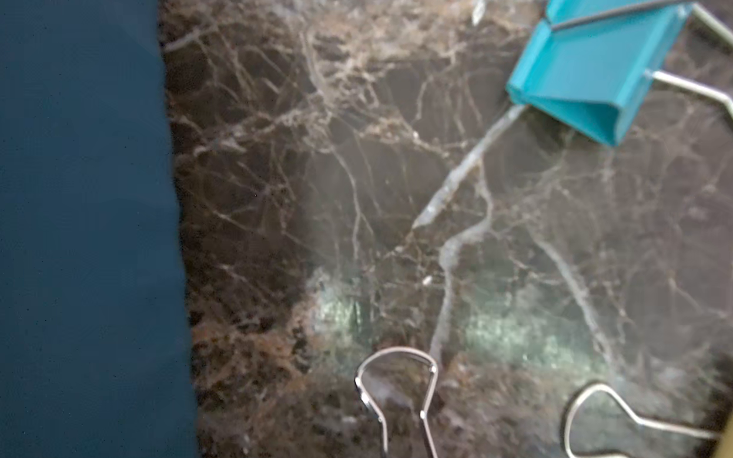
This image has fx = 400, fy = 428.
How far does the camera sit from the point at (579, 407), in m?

Around 0.094 meters.

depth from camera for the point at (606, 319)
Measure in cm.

Around 9.4 centimeters.

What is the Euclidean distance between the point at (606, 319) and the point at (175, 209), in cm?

Around 10.8 centimeters.

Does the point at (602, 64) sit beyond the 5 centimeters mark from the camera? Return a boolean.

True

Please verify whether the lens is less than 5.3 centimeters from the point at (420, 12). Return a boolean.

False

